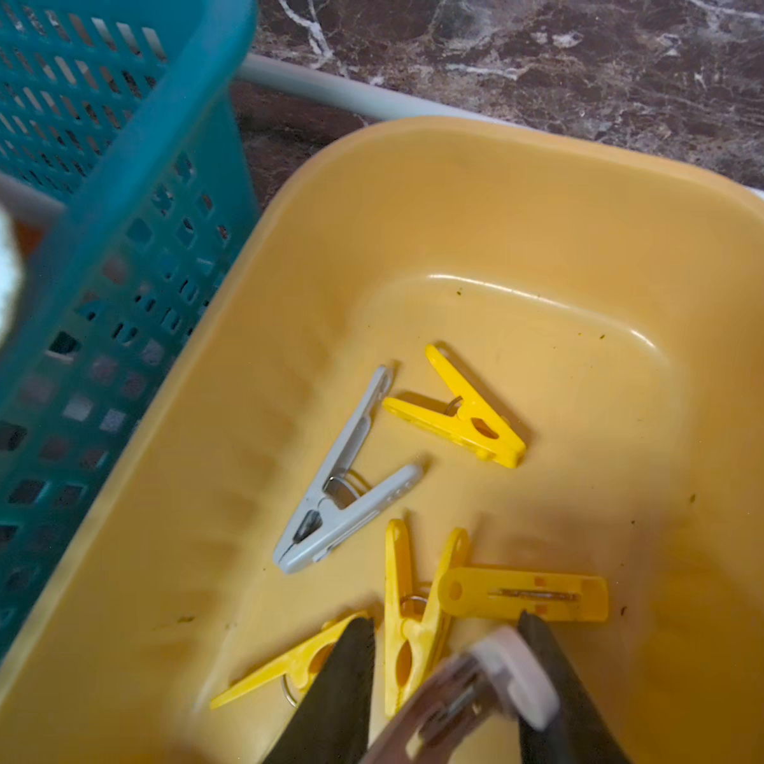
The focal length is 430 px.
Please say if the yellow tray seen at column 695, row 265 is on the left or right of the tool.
right

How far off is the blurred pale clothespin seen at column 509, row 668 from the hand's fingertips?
roughly 0.8 inches

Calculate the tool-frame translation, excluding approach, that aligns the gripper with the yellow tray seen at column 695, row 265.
right 3.2 inches, then up 2.4 inches

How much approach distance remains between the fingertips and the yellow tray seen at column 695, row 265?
roughly 3.1 inches

